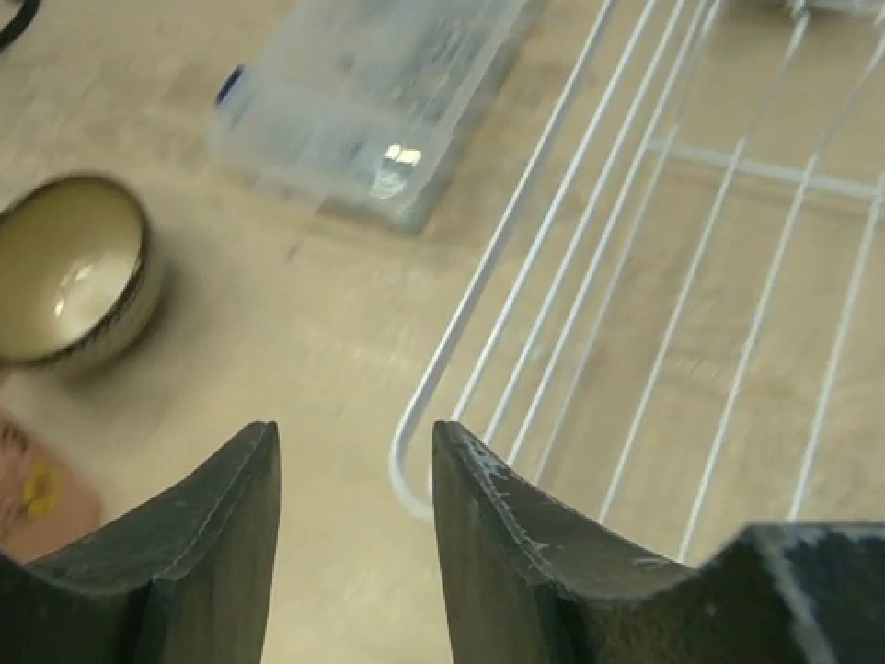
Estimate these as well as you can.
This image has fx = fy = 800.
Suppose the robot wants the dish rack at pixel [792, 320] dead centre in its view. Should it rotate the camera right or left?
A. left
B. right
B. right
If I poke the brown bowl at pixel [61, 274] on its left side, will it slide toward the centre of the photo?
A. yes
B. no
A. yes
